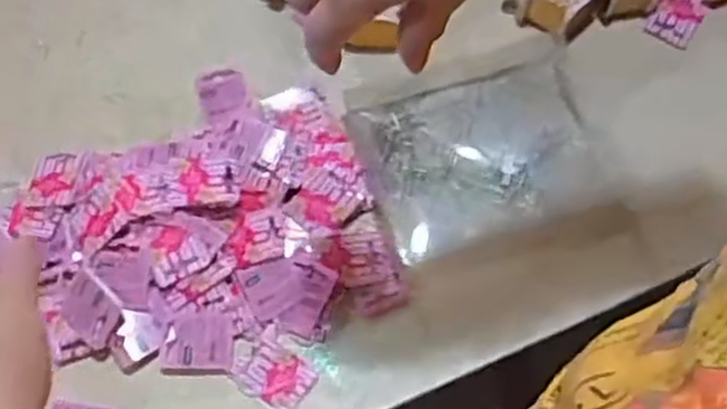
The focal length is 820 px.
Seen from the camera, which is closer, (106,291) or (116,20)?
(106,291)

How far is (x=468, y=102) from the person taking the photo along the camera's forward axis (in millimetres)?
765

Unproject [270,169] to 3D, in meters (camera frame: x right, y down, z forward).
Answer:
(-0.081, -0.031, 0.715)

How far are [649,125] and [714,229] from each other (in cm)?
11.5

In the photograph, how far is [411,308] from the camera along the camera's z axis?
699mm

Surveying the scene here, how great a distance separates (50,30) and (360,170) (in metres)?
0.332

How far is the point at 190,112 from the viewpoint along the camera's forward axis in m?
0.757

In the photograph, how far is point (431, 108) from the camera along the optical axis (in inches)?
30.02

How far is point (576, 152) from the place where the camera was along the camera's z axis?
2.431 ft

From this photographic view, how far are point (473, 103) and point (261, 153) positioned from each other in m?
0.203

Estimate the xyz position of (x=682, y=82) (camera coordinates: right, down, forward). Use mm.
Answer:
(301, -116, 787)

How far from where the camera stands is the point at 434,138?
75.1 cm

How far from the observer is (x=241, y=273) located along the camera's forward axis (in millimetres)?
688

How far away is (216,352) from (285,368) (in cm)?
5.9

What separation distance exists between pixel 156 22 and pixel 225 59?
0.076 metres

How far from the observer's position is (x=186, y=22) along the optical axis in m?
0.816

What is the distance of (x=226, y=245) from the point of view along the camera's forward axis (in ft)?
2.269

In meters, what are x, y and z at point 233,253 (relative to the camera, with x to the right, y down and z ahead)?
(-0.110, 0.041, 0.691)

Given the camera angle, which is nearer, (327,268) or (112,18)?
(327,268)

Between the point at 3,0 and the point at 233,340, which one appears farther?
the point at 3,0

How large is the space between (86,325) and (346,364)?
0.710 feet
